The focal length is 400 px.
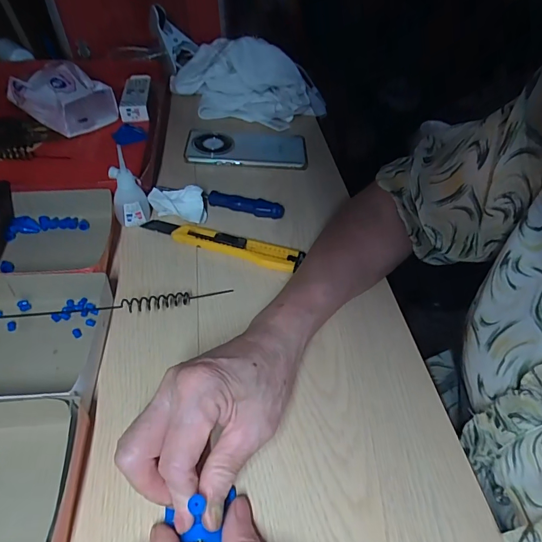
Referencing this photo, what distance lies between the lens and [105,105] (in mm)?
564

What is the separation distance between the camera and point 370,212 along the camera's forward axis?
14.58 inches

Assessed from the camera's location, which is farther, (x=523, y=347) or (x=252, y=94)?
(x=252, y=94)

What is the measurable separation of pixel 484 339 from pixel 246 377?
17.8 centimetres

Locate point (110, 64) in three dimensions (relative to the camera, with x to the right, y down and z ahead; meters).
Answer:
(-0.265, -0.341, 0.657)

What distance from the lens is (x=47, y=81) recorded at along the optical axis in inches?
19.99

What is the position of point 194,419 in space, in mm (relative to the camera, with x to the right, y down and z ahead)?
(-43, 84, 229)

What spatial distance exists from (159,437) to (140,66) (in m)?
0.613

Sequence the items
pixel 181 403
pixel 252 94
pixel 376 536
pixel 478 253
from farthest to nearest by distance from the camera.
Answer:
pixel 252 94 > pixel 478 253 > pixel 376 536 > pixel 181 403

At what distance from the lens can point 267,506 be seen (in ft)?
0.872

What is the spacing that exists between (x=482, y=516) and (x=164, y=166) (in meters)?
0.475

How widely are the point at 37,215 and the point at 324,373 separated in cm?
34.6

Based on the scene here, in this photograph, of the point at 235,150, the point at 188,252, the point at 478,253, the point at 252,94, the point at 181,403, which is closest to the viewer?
the point at 181,403

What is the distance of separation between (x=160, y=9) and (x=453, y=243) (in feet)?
1.980

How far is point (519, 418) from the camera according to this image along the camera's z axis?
0.818 feet

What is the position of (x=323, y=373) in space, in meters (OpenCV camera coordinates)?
(0.044, 0.085, 0.334)

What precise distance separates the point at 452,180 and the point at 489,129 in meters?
0.046

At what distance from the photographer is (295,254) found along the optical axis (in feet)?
1.370

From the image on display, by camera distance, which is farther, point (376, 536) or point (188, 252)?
point (188, 252)

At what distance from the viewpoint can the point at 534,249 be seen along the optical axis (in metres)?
0.268

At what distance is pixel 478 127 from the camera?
32.2 cm

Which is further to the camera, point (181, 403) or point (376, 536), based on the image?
point (376, 536)

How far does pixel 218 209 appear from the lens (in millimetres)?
471
